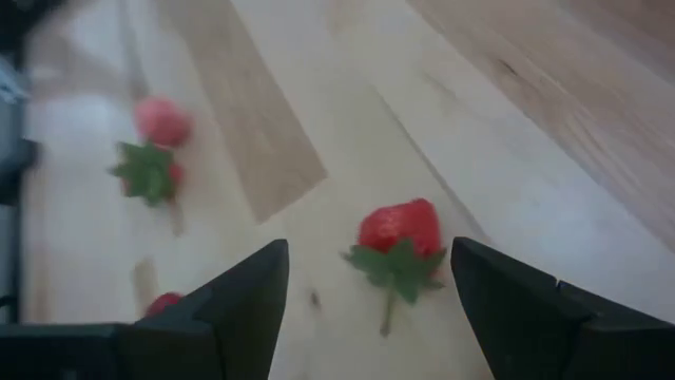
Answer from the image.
**how should u move the fingers to reach the red toy strawberry located at [397, 253] (side, height, depth)
Tell me briefly.**
Move the gripper 9 mm right, 5 mm down and 7 mm forward.

